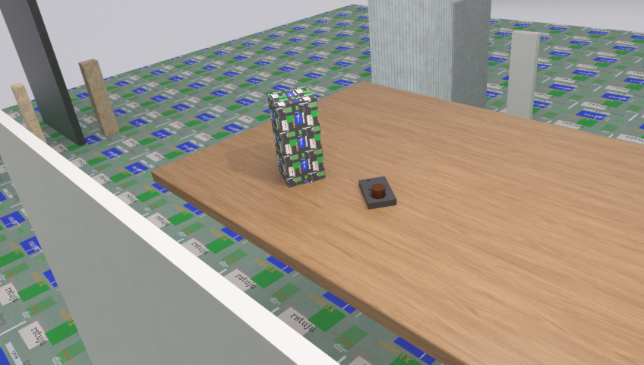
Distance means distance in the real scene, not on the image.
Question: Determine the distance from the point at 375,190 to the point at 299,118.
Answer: 22 centimetres

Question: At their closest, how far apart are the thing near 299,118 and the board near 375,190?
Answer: 8 centimetres

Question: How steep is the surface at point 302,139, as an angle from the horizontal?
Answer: 90°

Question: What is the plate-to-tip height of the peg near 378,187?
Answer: 2 centimetres

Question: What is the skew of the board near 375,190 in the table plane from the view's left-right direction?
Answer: 82°

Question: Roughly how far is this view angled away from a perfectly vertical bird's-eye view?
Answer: 61°

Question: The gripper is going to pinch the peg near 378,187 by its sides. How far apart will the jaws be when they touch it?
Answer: 3 centimetres

